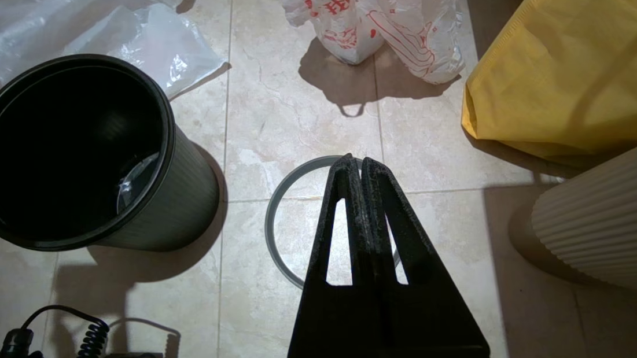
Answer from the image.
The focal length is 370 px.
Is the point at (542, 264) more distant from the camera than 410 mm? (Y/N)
Y
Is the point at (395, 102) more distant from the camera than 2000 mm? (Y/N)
N
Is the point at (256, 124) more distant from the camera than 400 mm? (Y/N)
Y
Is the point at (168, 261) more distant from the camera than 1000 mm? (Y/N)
N
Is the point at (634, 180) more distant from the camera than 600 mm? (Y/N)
N
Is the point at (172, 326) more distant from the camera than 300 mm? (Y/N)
Y
